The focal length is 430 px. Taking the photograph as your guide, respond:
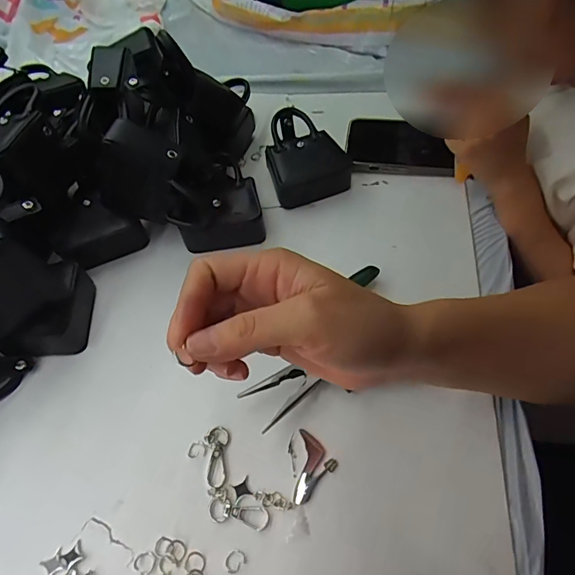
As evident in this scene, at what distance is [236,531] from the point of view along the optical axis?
0.892 ft

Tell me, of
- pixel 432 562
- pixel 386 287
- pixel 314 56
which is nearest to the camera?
pixel 432 562

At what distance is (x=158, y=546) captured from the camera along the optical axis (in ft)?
0.88

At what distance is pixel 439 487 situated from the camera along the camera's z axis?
0.924 feet

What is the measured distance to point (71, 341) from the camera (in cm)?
35.1

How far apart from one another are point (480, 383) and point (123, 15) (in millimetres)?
733

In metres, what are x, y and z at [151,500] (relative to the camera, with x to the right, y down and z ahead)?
(-0.091, 0.143, 0.287)

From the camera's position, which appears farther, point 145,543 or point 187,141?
point 187,141

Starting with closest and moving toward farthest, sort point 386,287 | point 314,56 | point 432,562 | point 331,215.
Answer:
point 432,562, point 386,287, point 331,215, point 314,56

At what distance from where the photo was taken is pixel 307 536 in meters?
0.27

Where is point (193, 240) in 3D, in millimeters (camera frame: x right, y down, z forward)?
(-86, -43, 393)

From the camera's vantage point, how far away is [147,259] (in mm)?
415

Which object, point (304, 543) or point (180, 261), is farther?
point (180, 261)

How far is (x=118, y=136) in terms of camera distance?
0.33m

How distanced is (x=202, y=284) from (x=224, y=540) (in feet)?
0.57

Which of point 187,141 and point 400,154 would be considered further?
point 400,154

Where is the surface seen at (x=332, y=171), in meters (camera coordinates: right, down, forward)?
(0.044, -0.114, 0.422)

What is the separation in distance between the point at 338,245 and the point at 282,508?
0.880 ft

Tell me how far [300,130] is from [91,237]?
0.784 feet

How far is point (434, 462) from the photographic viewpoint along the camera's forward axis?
289 mm

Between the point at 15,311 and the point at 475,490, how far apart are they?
0.34m

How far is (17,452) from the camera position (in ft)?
1.03

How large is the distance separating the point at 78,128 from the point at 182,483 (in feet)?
1.06
